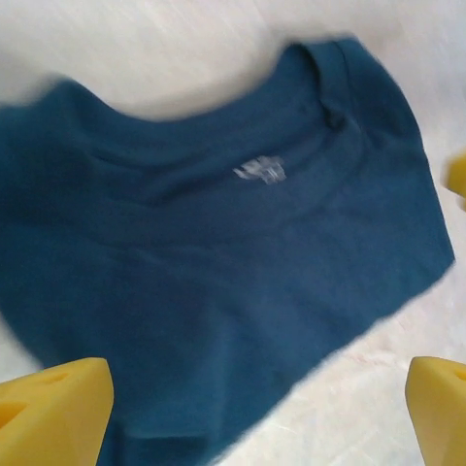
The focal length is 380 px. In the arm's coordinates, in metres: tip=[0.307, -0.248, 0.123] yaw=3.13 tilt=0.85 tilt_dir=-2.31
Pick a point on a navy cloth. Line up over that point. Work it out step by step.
Navy cloth: pixel (208, 251)
Where the gripper would land: (139, 343)
Offset right in the picture ~ 0.032 m
Offset up in the picture ~ 0.039 m
Picture right, in the arm's axes = (cos(yaw), sin(yaw)) = (cos(3.13), sin(3.13)) = (-1.000, 0.012)
Picture up, in the arm's axes = (-sin(yaw), cos(yaw)) = (-0.012, -1.000)
Move = offset right * picture right + offset up * picture up = 0.032 * (-1.000, 0.012) + 0.039 * (-0.012, -1.000) = (-0.032, -0.039) m
Target = tip + move = (0.307, -0.248) + (-0.032, -0.039) = (0.275, -0.287) m
Length of the move = sqrt((-0.032)**2 + (-0.039)**2) = 0.050 m
Lined up before the move (within 0.02 m)? 0.050 >= 0.02, so no
